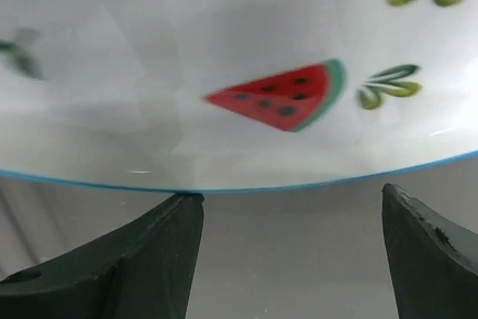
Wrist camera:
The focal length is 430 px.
The plate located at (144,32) lies ahead of the gripper tips, along the gripper axis, by 0.2 in.
With respect to the gripper tips, the lateral displacement of the plate is 1.4 in to the left.
